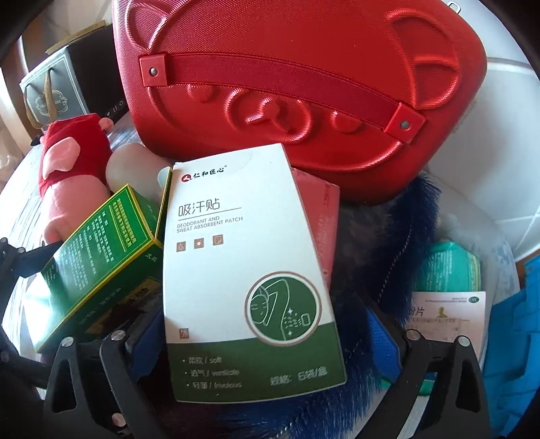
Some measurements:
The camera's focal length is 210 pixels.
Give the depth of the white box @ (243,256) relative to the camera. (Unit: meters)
0.092 meters.
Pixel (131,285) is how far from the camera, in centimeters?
10.6 centimeters.
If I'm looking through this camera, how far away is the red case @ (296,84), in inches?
4.2 inches.
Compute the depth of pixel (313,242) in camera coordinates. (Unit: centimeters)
9.3 centimeters.
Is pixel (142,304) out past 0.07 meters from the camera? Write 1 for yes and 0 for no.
1
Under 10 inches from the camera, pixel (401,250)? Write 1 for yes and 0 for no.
1
